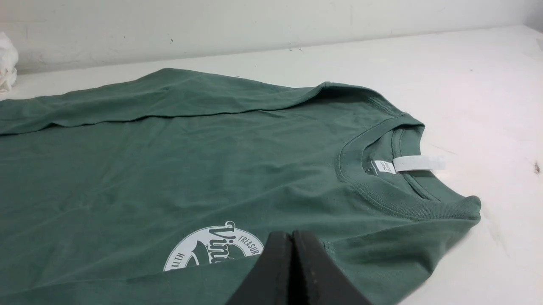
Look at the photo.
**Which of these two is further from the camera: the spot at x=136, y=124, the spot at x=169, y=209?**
The spot at x=136, y=124.

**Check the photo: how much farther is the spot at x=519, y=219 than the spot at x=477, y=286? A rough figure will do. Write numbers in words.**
Five centimetres.

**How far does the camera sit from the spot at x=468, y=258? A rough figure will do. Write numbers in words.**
Twenty-nine centimetres.

